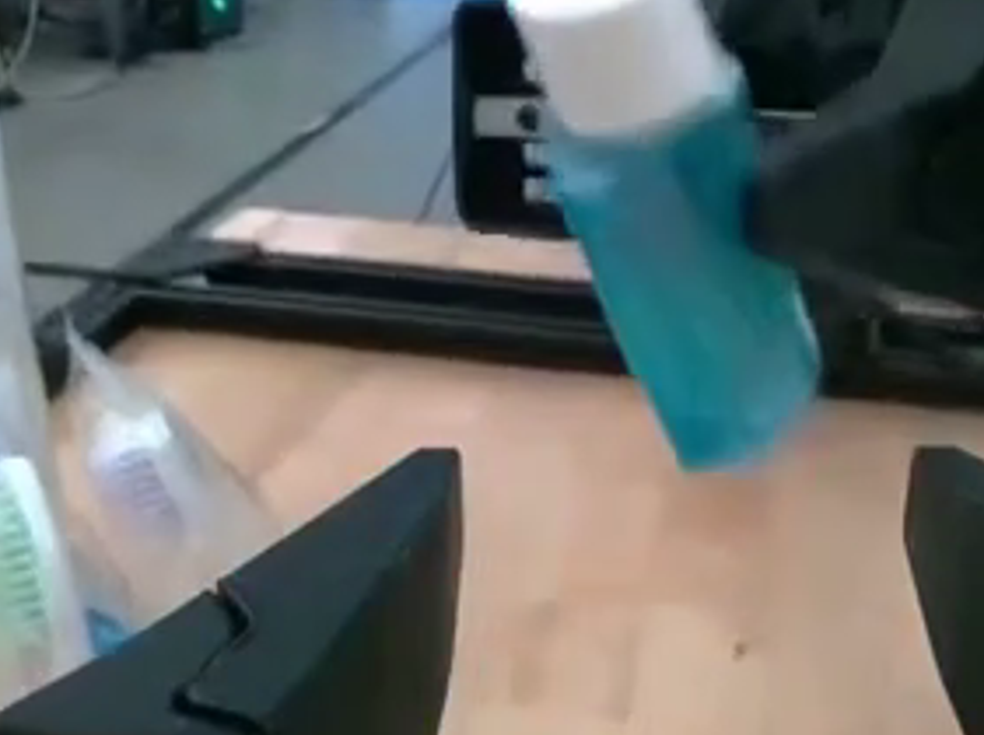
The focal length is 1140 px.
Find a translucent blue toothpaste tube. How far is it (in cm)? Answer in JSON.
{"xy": [653, 134], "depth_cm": 14.4}
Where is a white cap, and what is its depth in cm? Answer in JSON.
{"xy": [607, 8], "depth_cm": 13.3}
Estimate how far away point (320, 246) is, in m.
0.703
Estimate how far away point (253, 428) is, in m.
0.524
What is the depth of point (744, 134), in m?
0.157
